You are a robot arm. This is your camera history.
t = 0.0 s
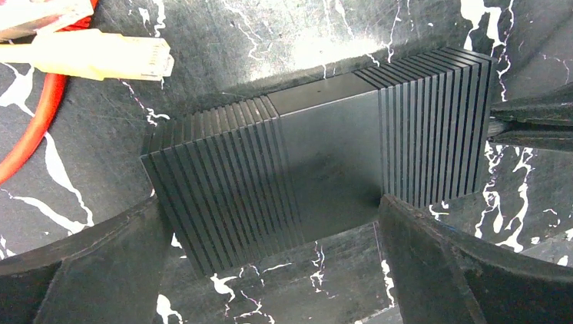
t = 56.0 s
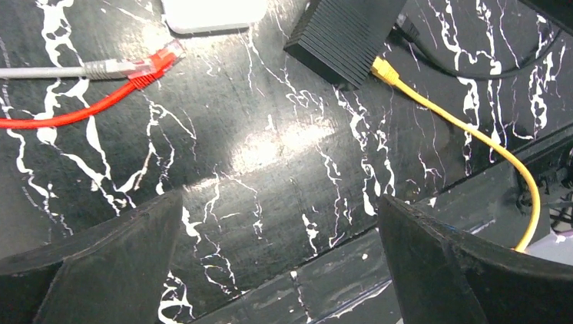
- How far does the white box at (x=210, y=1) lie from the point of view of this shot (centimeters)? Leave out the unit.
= 22.4
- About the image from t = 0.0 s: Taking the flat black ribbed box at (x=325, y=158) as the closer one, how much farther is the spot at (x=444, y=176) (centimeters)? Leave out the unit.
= 2.0
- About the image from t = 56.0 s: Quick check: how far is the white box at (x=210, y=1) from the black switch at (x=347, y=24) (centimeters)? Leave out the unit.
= 10.7
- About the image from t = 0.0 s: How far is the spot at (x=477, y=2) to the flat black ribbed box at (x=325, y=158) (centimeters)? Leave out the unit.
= 10.2
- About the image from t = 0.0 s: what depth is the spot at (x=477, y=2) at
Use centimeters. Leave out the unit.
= 15.0
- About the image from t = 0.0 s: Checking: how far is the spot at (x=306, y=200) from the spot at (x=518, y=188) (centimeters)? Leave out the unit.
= 15.2
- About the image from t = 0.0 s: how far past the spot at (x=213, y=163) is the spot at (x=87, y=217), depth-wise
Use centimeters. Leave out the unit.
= 2.7
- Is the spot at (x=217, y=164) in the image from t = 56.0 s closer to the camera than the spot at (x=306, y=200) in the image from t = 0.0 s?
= Nope
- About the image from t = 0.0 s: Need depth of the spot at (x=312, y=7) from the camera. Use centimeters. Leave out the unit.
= 13.4
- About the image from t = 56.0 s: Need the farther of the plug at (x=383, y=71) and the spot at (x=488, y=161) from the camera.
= spot at (x=488, y=161)
